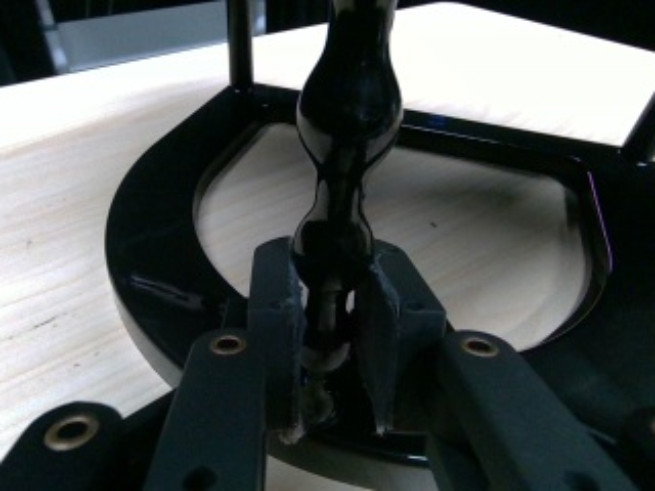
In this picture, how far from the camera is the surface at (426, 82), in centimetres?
About 37.6 centimetres.
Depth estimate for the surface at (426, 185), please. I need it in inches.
About 10.1 inches.
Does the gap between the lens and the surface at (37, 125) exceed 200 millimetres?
Yep.
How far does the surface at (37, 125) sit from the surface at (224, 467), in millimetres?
About 309 millimetres.
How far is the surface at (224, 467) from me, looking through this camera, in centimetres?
About 4.9 centimetres.
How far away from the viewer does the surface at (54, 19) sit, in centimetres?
About 127.5 centimetres.
